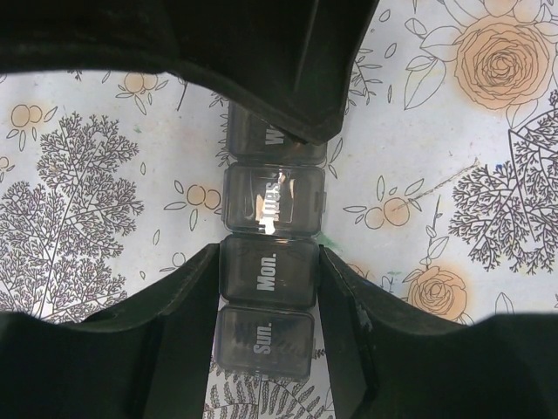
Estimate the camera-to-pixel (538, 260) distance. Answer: ~5.8 inches
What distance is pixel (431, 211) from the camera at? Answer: ~5.9 inches
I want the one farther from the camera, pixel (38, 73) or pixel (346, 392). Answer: pixel (38, 73)
